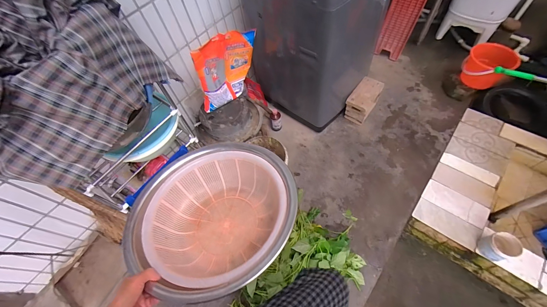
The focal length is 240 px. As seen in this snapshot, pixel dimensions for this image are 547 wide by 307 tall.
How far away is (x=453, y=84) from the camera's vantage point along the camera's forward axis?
1465 millimetres

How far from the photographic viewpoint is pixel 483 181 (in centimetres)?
122.2

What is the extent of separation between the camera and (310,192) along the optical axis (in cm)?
133.6

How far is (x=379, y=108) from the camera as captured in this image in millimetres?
1521

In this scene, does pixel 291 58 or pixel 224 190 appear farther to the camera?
pixel 291 58

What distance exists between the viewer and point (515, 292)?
1.083 meters

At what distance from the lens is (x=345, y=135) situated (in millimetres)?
1480

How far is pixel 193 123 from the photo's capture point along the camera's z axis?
142.0 cm

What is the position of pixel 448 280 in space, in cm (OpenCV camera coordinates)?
(87.9, 63.6, 122.1)

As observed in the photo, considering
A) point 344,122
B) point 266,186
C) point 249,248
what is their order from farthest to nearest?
point 344,122 → point 266,186 → point 249,248

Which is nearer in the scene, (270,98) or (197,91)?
(197,91)

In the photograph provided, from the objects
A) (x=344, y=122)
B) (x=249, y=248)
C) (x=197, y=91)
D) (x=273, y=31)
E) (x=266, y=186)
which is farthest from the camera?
(x=344, y=122)

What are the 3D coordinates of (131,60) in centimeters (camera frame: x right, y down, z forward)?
(-40.1, -26.2, 68.6)

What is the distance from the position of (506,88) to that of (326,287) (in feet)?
5.474

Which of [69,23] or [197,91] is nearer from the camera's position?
[69,23]

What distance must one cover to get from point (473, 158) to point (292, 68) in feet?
3.504

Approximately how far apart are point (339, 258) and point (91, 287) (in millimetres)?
1248

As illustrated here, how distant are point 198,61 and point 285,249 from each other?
36.83 inches

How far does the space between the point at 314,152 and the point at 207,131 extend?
2.059 feet

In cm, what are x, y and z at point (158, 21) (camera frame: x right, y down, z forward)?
(-48.5, -55.9, 103.1)

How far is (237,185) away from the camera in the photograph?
0.695m

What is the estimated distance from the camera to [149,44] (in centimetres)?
104.8

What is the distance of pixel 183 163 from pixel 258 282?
0.724 meters
